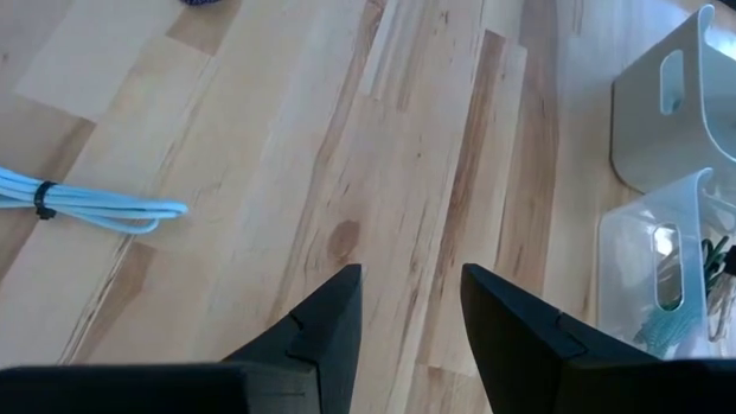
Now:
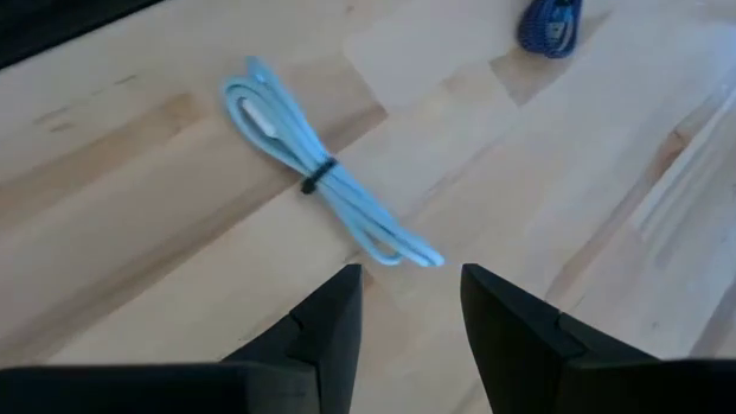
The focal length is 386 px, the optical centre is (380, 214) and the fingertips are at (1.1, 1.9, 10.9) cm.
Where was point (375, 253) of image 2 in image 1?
[132, 229]
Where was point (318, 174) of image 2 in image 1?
[40, 200]
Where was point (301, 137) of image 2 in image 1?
[5, 182]
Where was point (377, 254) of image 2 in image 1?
[134, 228]
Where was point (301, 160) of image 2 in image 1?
[19, 198]
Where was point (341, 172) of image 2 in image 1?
[59, 188]
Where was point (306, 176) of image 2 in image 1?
[33, 206]
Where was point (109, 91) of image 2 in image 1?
out of view
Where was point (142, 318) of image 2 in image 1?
out of view
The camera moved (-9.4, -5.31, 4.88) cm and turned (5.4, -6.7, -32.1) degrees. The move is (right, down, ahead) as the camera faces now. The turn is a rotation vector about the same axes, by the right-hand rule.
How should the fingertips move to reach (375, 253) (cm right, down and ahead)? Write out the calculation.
Same point in image 1: (132, 229)
Lens distortion: small
Without the rotation = (132, 229) rotated by (-5.4, 6.7, 32.1) degrees = (209, 148)
Shift in x = 209 - 375 = -166 px
Pixels from centre = 209 - 380 = -171 px
Depth = (focal length · move right - pixels from centre · move ahead) / shift = (386 · (-9.4) - (-171) · 4.88) / (-166) = (-3628.4 - (-834.48)) / (-166) = -2793.92 / (-166) = 16.8 cm
Right of the camera = (x - centre x) · depth / focal length = (375 - 380) · 16.8 / 386 = -0.2 cm
Down from the camera = (y - centre y) · depth / focal length = (253 - 214) · 16.8 / 386 = 1.7 cm
Offset = (right, down, depth) - fingertips = (-0.2, 1.7, 16.8) - (1.1, 1.9, 10.9) = (-1.3, -0.2, 5.9) cm
Between the fingers? no
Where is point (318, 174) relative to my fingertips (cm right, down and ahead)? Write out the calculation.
Same point in image 1: (40, 200)
Lens distortion: small
Without the rotation = (40, 200) rotated by (-5.4, 6.7, 32.1) degrees = (159, 85)
Shift in x = 159 - 318 = -159 px
Pixels from centre = 159 - 380 = -221 px
Depth = (focal length · move right - pixels from centre · move ahead) / shift = (386 · (-9.4) - (-221) · 4.88) / (-159) = (-3628.4 - (-1078.48)) / (-159) = -2549.92 / (-159) = 16.0 cm
Right of the camera = (x - centre x) · depth / focal length = (318 - 380) · 16.0 / 386 = -2.6 cm
Down from the camera = (y - centre y) · depth / focal length = (174 - 214) · 16.0 / 386 = -1.7 cm
Offset = (right, down, depth) - fingertips = (-2.6, -1.7, 16.0) - (1.1, 1.9, 10.9) = (-3.7, -3.6, 5.1) cm
Between the fingers? no
